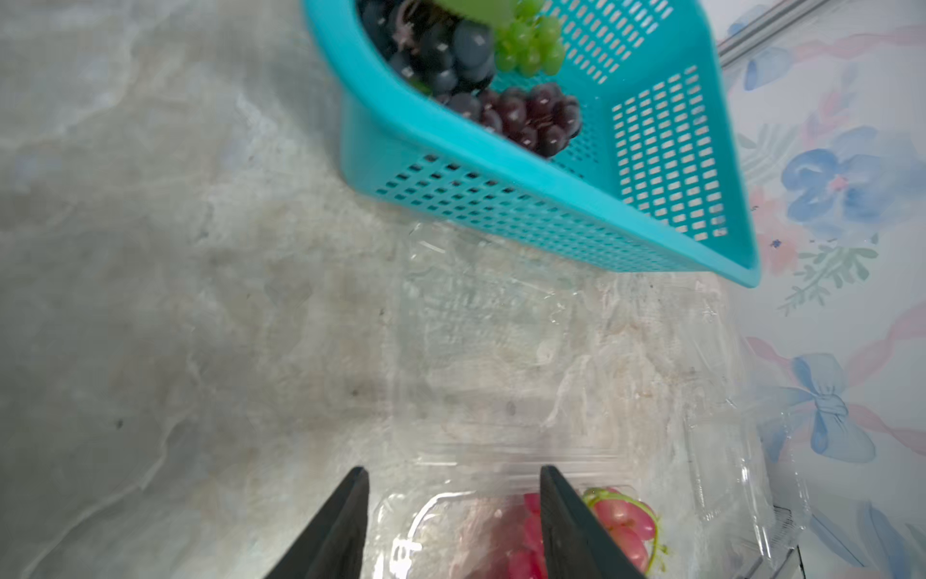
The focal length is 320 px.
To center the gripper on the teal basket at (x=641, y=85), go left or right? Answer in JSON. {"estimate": "right"}
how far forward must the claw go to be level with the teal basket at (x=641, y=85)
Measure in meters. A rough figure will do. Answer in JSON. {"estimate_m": 0.34}
